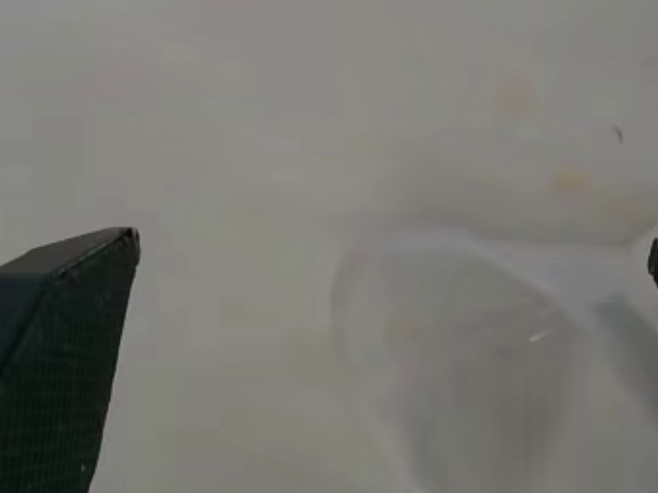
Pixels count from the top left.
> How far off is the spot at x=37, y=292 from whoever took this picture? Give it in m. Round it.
0.07 m
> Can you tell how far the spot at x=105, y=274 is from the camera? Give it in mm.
91 mm
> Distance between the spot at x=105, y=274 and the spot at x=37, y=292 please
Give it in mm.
18 mm
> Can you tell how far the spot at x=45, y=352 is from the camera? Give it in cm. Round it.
7 cm
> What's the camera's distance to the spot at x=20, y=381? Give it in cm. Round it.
7 cm
